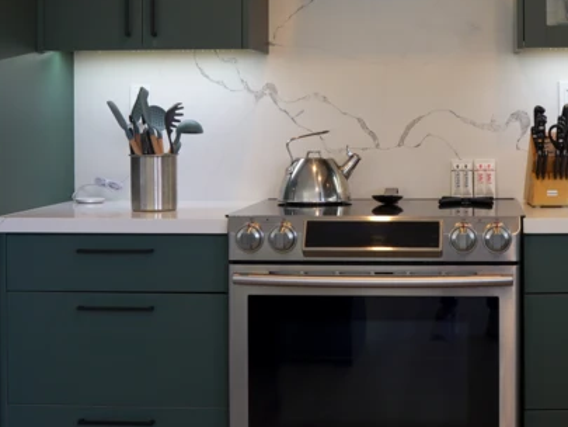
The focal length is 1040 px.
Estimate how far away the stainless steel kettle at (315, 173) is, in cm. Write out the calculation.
Edge pixels: (286, 169), (356, 168)
Physical size ≈ 20.3 cm
Size in the image = √((356 - 286)² + (169 - 168)²) = 70 px
Distance = focal length × physical size / size in the image = 1040 × 20.3 / 70 = 301.6 cm
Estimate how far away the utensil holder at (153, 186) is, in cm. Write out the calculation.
Edge pixels: (153, 154), (153, 212)
Physical size ≈ 16.9 cm
Size in the image = 212 - 154 = 58 px
Distance = focal length × physical size / size in the image = 1040 × 16.9 / 58 = 303.0 cm
